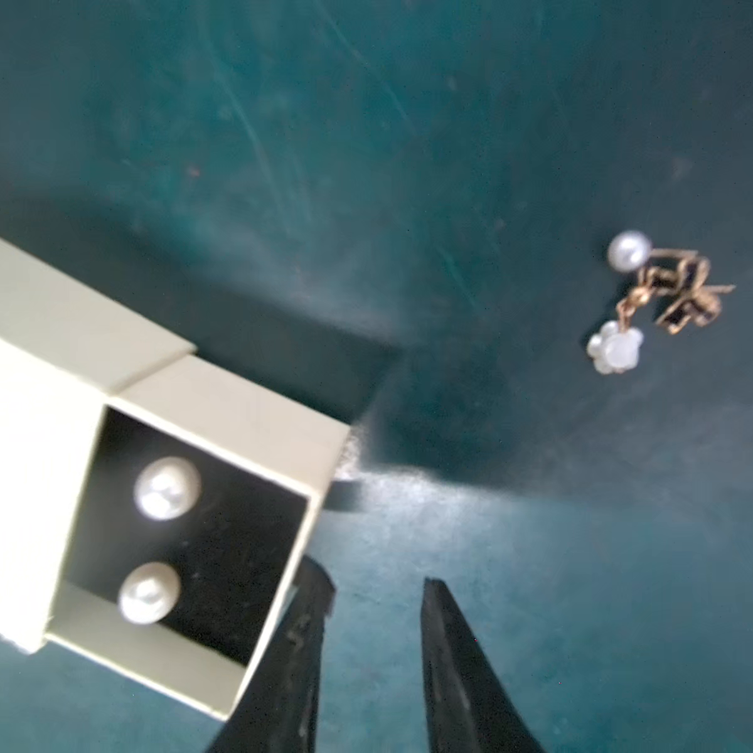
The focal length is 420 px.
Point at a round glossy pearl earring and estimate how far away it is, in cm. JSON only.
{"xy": [147, 600], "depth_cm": 10.9}
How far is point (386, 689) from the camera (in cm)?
14.6
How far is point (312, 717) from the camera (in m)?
0.087
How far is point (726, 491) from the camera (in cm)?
11.0
